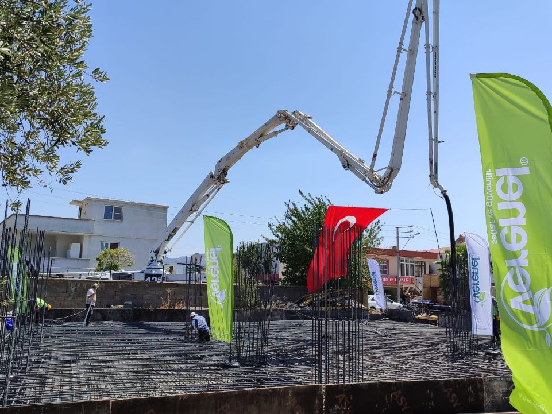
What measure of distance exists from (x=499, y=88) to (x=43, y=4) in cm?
370

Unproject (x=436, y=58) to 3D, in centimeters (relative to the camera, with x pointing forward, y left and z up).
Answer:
(1238, -415, 385)

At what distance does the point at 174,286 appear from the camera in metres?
21.7

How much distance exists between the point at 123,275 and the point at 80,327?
12350mm

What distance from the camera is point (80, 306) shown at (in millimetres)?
19993

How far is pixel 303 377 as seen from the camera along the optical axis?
7523mm

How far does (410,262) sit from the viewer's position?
52.1m

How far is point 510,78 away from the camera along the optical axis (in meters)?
3.91

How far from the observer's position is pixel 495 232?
3.80 m

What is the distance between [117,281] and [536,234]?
63.3 feet

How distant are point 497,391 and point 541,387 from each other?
326 cm

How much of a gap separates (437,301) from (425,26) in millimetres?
33842

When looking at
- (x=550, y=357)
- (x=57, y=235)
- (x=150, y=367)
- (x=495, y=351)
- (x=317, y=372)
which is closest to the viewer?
(x=550, y=357)

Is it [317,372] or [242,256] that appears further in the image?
[242,256]

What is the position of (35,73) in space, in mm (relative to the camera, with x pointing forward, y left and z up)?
(3958, 1918, 1063)

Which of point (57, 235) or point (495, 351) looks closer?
point (495, 351)

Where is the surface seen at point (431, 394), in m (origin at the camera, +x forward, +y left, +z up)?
(6.08, -1.97, -2.38)

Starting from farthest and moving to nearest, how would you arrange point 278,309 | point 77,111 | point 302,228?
point 302,228 > point 278,309 > point 77,111

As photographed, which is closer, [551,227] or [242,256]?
[551,227]

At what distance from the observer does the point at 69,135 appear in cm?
437

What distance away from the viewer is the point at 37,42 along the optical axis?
146 inches

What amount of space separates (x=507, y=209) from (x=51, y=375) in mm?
6323

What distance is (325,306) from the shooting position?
682 centimetres
